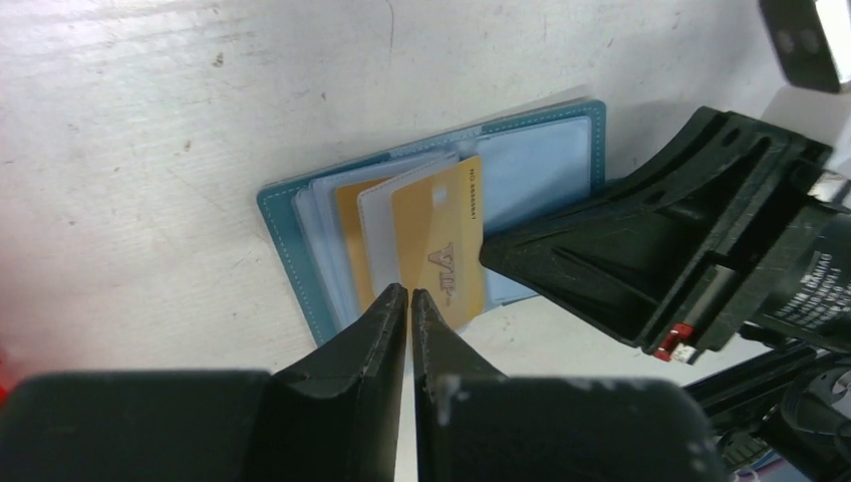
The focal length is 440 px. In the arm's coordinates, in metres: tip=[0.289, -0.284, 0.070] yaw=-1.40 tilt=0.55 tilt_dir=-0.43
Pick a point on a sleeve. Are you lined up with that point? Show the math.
Sleeve: at (379, 233)
Going straight down, the gripper lands at: (388, 262)
Offset right in the image ≈ -0.003 m
Offset up in the image ≈ 0.013 m
Image right, in the arm's axes = (cos(yaw), sin(yaw)) = (cos(-1.40), sin(-1.40)) = (0.170, -0.985)
Image up, in the arm's axes = (-sin(yaw), cos(yaw)) = (0.985, 0.170)
Move = offset right · image right + offset up · image up = -0.003 · (0.170, -0.985) + 0.013 · (0.985, 0.170) = (0.012, 0.005) m
New position = tip + move = (0.289, -0.284) + (0.012, 0.005) = (0.301, -0.279) m
Distance to move = √(0.012² + 0.005²) = 0.013 m
Lined up (within 0.02 m)? 0.013 < 0.02, so yes
